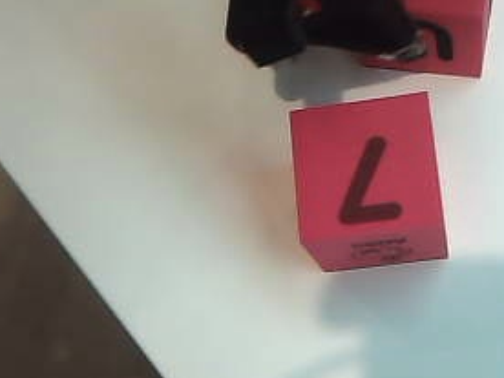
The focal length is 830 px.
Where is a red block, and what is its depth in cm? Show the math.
Position in the image: (364, 154)
Opposite edges: (356, 102), (376, 263)
Apparent size = √((376 − 356)² + (263 − 102)²) = 162 px
Physical size ≈ 6.1 cm
Depth = focal length × physical size ÷ apparent size = 830 × 6.1 ÷ 162 = 31.3 cm
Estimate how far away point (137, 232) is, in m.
0.35
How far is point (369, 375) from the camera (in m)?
0.32
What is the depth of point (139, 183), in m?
0.35
